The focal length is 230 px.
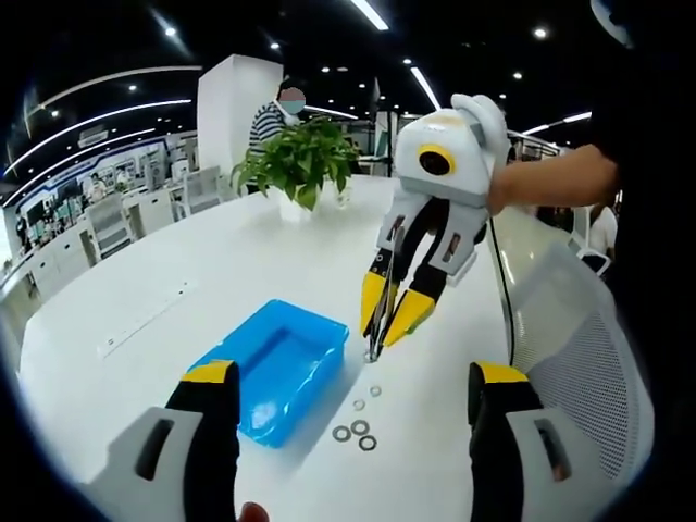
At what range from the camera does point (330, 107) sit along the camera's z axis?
475.2cm

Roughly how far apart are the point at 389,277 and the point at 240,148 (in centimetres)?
322.5

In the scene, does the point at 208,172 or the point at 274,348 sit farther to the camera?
the point at 208,172

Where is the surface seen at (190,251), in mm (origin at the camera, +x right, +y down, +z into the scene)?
(-464, -30, 541)

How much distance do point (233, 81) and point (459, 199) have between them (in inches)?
134.26

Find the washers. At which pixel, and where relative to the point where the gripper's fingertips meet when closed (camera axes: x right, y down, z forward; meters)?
[360, 427], offset (0.004, 0.116, 0.081)

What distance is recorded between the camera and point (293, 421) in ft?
0.602

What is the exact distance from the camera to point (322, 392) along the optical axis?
236mm

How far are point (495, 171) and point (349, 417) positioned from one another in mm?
274

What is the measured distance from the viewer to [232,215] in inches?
32.67

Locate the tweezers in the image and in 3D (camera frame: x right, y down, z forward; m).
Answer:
(372,338), at (0.015, 0.059, 0.171)

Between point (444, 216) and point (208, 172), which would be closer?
point (444, 216)

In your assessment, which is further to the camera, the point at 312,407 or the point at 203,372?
the point at 312,407

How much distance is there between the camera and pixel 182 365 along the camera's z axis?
0.767 ft

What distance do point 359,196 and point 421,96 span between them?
489.4cm

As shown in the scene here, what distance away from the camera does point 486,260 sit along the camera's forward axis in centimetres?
52.9

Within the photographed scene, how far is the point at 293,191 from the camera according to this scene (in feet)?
2.015

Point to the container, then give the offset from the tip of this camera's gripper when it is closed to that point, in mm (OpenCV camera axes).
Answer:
(277, 365), offset (-99, 74, 146)

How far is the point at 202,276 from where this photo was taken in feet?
1.431

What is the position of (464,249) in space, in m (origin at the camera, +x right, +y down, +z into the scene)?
(0.083, -0.009, 0.157)
